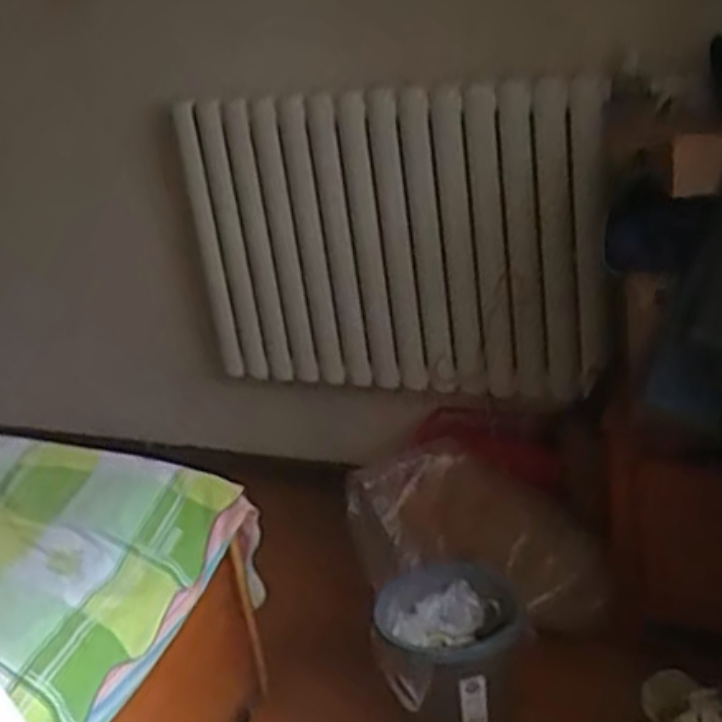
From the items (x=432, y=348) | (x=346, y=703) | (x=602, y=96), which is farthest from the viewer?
(x=432, y=348)

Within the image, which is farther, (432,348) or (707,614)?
(432,348)

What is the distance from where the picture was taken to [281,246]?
208.6cm

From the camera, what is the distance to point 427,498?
2052 mm

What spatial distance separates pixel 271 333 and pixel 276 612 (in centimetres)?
63.7

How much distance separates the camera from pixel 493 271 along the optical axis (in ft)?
6.363

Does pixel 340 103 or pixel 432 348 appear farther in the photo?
pixel 432 348

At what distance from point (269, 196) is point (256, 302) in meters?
0.249

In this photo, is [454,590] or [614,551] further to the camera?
[614,551]

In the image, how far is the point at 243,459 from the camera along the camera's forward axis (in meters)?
2.282

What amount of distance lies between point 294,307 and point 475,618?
0.831 metres

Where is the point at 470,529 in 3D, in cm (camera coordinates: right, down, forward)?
(22.3, 34.3, 200.8)

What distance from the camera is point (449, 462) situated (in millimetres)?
2044

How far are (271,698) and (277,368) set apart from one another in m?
0.748

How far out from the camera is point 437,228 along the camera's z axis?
76.45 inches

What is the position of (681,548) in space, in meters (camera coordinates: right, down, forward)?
(0.561, 0.327, 1.717)

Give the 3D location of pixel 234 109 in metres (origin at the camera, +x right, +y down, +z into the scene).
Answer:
(-0.249, -0.497, 1.988)

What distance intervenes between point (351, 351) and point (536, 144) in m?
0.650

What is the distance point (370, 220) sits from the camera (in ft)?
6.446

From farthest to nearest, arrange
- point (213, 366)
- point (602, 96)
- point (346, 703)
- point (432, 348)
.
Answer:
point (213, 366) > point (432, 348) > point (346, 703) > point (602, 96)

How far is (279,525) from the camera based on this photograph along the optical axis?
6.443 ft

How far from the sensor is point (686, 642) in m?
1.729

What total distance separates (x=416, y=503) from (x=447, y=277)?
1.557 feet
